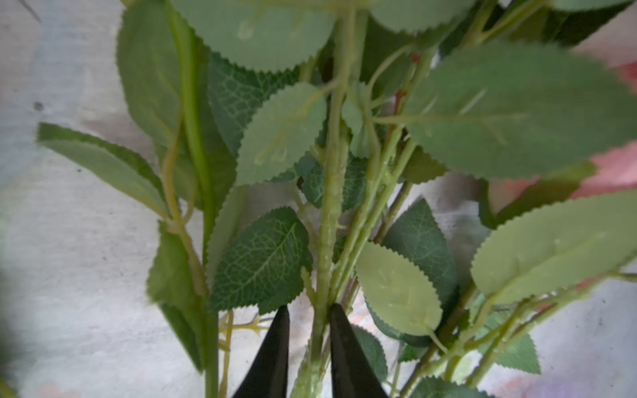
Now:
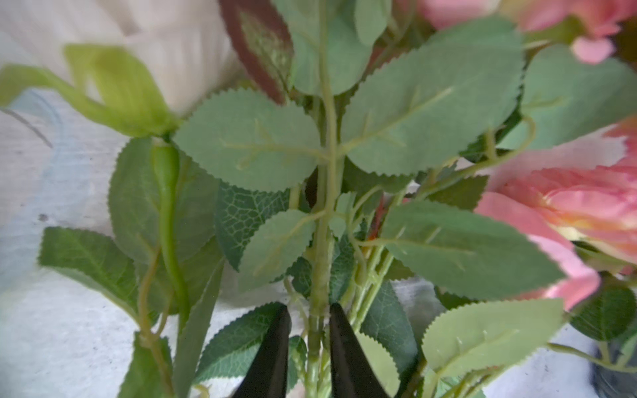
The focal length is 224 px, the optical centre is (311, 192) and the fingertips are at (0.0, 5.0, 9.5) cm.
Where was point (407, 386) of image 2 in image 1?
[447, 320]
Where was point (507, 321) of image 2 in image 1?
[590, 224]
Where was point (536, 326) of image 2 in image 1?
[629, 228]
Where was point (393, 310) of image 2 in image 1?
[431, 237]
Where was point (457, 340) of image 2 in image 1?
[517, 257]
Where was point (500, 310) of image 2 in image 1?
[582, 210]
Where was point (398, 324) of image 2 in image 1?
[437, 253]
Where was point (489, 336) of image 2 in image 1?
[562, 246]
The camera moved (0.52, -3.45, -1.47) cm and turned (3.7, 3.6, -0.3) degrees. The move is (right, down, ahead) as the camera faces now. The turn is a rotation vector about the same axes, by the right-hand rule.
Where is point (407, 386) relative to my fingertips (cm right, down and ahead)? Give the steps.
Same point in image 1: (447, 320)
Lens distortion: small, but non-square pixels can throw off triangulation
Estimated depth ~ 12.0 cm
Right of the camera ~ 5.2 cm
Down from the camera ~ 9.7 cm
Offset = (right, down, depth) - fingertips = (5.2, 9.7, 12.0) - (0.0, 5.0, 9.5) = (5.2, 4.7, 2.5) cm
Between the fingers? no
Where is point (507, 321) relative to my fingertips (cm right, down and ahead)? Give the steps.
Same point in image 1: (590, 224)
Lens distortion: small, but non-square pixels can throw off triangulation
Estimated depth ~ 9.2 cm
Right of the camera ~ 8.1 cm
Down from the camera ~ 5.0 cm
Offset = (right, down, depth) - fingertips = (8.1, 5.0, 9.2) - (0.0, 5.0, 9.5) = (8.1, 0.0, -0.3) cm
Between the fingers? no
